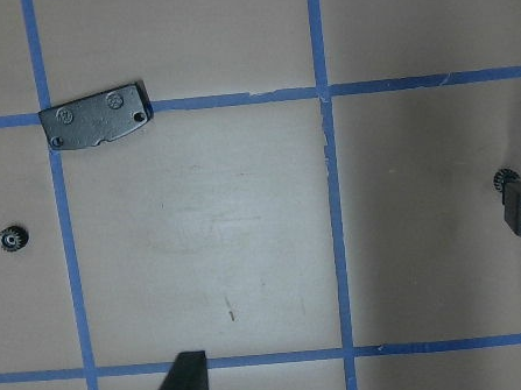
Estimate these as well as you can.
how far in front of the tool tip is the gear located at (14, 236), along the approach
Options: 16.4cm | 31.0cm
31.0cm
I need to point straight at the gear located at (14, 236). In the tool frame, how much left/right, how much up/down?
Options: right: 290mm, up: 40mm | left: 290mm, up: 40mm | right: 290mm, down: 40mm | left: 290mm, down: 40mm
left: 290mm, down: 40mm
